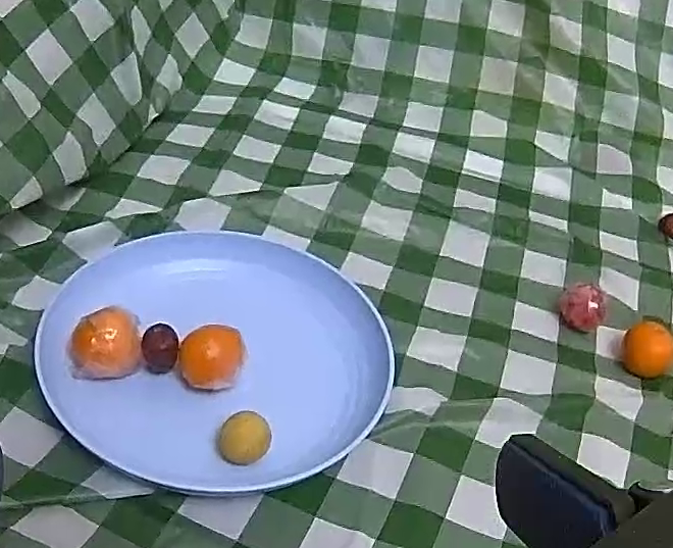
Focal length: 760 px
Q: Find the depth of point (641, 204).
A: 62.7cm.
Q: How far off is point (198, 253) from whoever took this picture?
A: 49.0cm.
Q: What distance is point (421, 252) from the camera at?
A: 55.4cm.
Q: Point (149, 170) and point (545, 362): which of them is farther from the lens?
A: Point (149, 170).
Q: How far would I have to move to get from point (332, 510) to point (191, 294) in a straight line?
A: 17.0cm.
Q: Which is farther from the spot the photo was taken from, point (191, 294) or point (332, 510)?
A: Point (191, 294).
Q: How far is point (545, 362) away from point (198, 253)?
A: 23.6cm.
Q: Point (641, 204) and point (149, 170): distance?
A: 41.6cm.
